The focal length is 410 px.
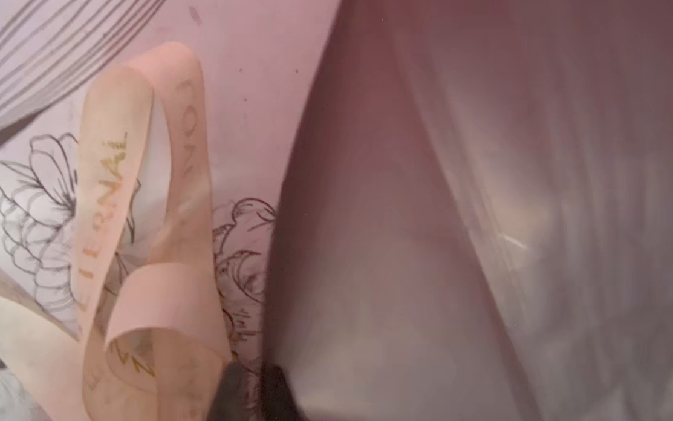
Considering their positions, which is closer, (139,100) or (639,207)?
(139,100)

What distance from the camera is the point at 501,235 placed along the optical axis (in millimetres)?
161

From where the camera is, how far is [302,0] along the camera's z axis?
0.435ft

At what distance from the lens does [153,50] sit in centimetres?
12.6

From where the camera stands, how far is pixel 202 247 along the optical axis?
141 mm

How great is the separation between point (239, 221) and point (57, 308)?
0.08 metres

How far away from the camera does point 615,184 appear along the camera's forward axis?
162 millimetres

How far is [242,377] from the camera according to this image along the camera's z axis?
89mm

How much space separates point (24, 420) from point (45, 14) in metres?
0.15

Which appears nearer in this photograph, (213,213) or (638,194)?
(213,213)

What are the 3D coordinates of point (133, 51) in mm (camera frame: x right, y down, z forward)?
(-71, -52, 127)

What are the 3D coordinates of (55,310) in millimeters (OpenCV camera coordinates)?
(-107, 36, 142)

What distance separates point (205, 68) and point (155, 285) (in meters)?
0.07

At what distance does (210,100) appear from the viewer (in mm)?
135

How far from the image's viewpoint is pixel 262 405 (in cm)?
8.3

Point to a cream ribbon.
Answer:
(104, 178)

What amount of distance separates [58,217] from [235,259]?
6.7 centimetres
